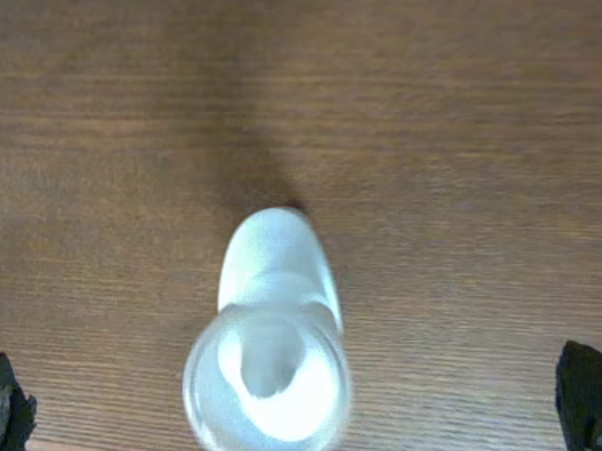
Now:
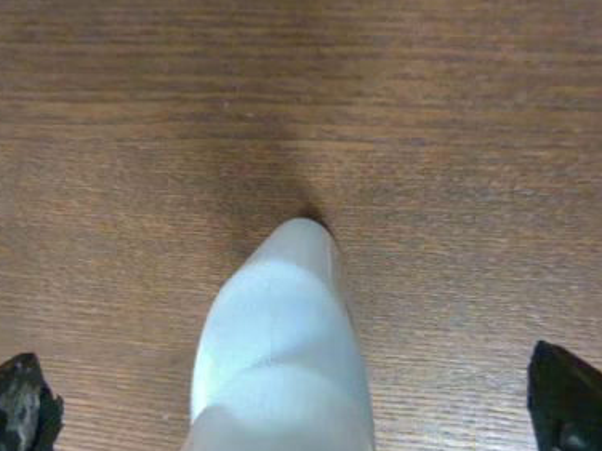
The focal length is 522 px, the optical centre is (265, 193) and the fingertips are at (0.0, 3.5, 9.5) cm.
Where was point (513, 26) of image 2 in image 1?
[445, 60]
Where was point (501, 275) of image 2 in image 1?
[443, 251]
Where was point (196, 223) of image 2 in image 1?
[203, 214]
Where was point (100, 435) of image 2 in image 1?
[122, 393]
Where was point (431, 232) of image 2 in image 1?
[389, 218]
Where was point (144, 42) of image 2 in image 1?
[162, 73]
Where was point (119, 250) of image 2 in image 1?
[140, 237]
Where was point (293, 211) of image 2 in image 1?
[281, 203]
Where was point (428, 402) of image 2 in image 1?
[390, 354]
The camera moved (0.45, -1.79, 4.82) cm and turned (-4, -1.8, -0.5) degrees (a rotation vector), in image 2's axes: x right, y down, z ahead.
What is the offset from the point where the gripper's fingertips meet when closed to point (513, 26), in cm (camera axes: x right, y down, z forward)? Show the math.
In image 1: (445, 60)
Lens distortion: small
With the camera's turn undone = (445, 60) rotated by (4, 1.8, 0.5) degrees = (469, 20)
Parallax in x = 469 - 513 = -44 px
Pixels from centre = 469 - 265 = 204 px
Depth = (focal length * move right - pixels from centre * move ahead) / parallax = (522 * 0.45 - 204 * 4.82) / (-44) = (234.9 - 983.28) / (-44) = -748.38 / (-44) = 17.0 cm
Right of the camera = (x - centre x) * depth / focal length = (513 - 265) * 17.0 / 522 = 8.1 cm
Down from the camera = (y - centre y) * depth / focal length = (26 - 193) * 17.0 / 522 = -5.4 cm
Offset = (right, down, depth) - fingertips = (8.1, -5.4, 17.0) - (0.0, 3.5, 9.5) = (8.1, -8.9, 7.5) cm
Would the fingertips close on that exact spot? no
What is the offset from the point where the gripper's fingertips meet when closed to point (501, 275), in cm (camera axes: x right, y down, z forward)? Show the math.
In image 1: (443, 251)
Lens distortion: small
With the camera's turn undone = (443, 251) rotated by (4, 1.8, 0.5) degrees = (460, 216)
Parallax in y = 216 - 275 = -59 px
Pixels from centre = 216 - 193 = 23 px
Depth = (focal length * move down - pixels from centre * move ahead) / parallax = (522 * (-1.79) - 23 * 4.82) / (-59) = (-934.38 - 110.86) / (-59) = -1045.24 / (-59) = 17.7 cm
Right of the camera = (x - centre x) * depth / focal length = (501 - 265) * 17.7 / 522 = 8.0 cm
Down from the camera = (y - centre y) * depth / focal length = (275 - 193) * 17.7 / 522 = 2.8 cm
Offset = (right, down, depth) - fingertips = (8.0, 2.8, 17.7) - (0.0, 3.5, 9.5) = (8.0, -0.7, 8.2) cm
Would the fingertips close on that exact spot? no
